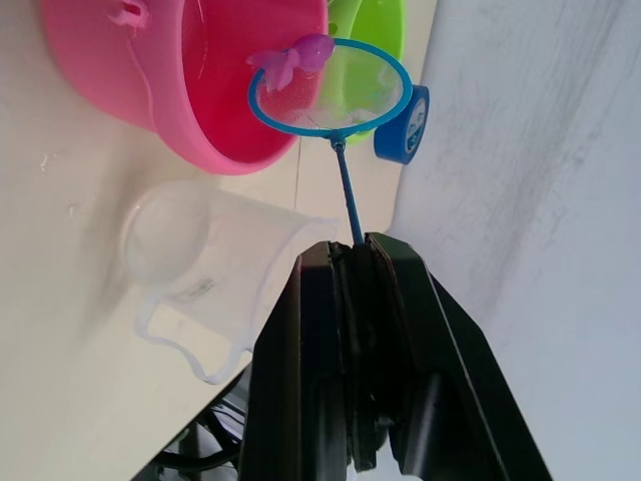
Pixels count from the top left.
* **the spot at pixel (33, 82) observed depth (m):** 0.178
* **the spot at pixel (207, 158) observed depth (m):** 0.169
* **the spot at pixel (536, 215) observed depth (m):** 0.726
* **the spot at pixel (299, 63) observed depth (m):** 0.185
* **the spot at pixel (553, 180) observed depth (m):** 0.689
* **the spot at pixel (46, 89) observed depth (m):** 0.184
